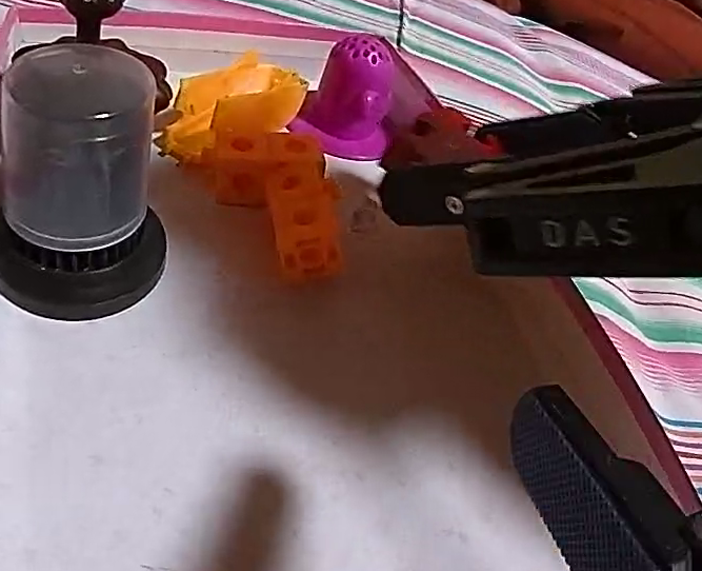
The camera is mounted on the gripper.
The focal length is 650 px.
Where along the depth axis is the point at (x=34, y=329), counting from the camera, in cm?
17.0cm
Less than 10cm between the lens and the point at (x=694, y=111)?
no
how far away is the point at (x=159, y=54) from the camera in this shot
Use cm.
28.1cm
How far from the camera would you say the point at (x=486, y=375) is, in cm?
21.4cm
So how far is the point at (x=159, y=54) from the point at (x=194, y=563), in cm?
23.1cm
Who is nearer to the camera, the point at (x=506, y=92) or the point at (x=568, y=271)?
the point at (x=568, y=271)
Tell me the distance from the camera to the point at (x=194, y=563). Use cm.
14.2cm
